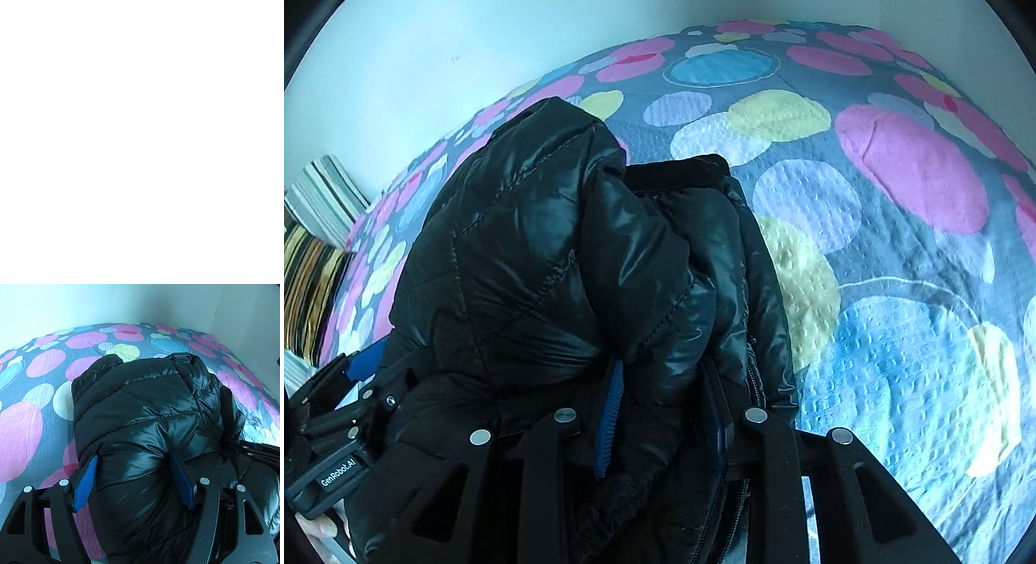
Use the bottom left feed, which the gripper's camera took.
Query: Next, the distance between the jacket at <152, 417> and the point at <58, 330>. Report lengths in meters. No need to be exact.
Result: 0.71 meters
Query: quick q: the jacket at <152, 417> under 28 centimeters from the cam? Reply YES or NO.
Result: YES
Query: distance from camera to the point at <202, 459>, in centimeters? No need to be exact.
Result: 12 centimeters
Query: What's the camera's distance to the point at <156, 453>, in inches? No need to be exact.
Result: 4 inches
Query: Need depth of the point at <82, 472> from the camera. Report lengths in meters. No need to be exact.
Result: 0.08 meters
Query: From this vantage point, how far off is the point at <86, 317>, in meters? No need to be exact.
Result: 0.46 meters
